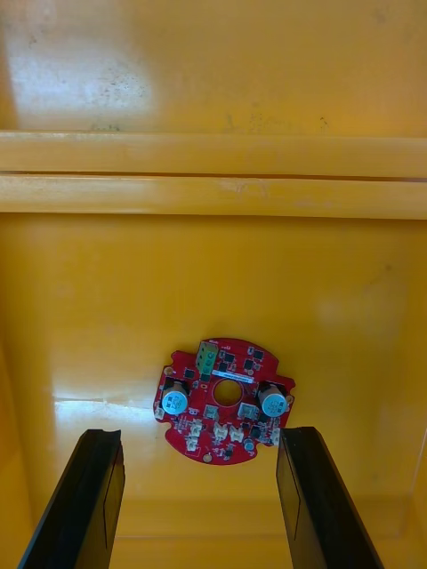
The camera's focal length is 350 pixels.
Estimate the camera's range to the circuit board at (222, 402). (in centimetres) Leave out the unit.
23.7
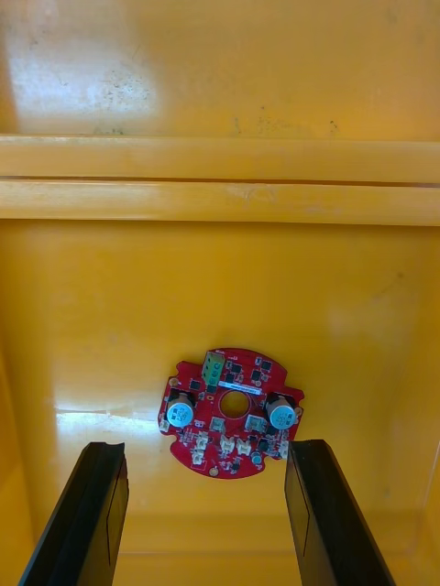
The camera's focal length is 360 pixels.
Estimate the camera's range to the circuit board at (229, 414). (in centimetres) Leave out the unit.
23.7
